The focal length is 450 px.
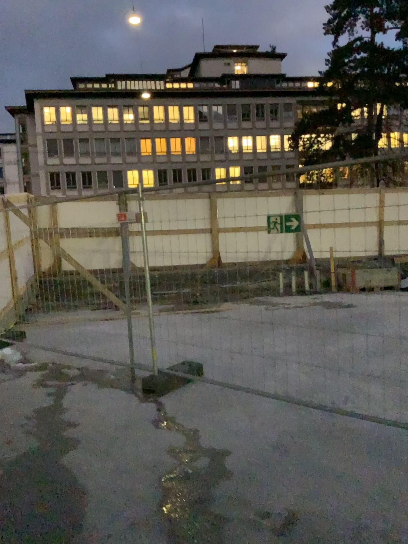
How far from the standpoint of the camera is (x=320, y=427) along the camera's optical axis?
3.40 m

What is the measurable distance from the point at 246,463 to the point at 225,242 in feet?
5.75

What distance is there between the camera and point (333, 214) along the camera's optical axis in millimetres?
3172

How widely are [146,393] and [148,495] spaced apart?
62.9 inches

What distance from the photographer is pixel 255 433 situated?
3326 millimetres

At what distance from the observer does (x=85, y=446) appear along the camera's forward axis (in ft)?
10.6

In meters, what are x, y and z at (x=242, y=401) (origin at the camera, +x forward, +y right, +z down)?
(3.92, 0.34, 1.18)

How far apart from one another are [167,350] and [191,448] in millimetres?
1460

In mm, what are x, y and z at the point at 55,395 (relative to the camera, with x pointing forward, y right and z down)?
(4246, -1394, 1219)

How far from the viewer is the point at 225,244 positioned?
3.85 meters

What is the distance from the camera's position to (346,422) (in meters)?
3.43

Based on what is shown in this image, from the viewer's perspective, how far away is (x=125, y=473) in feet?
9.35

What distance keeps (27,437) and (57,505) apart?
1.00 metres

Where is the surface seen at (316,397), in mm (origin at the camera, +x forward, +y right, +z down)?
(3805, 960, 1110)

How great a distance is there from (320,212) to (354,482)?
1762mm

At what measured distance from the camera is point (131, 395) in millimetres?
4180

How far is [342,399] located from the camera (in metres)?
3.68
